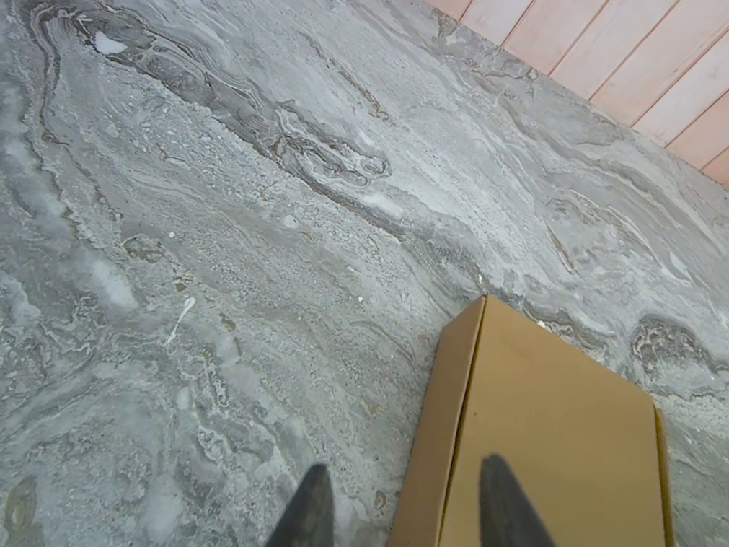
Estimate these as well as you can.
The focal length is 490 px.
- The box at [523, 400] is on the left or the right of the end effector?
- right
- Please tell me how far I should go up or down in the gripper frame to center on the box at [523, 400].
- down: 13.5 centimeters
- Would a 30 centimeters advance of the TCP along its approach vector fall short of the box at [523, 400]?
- no
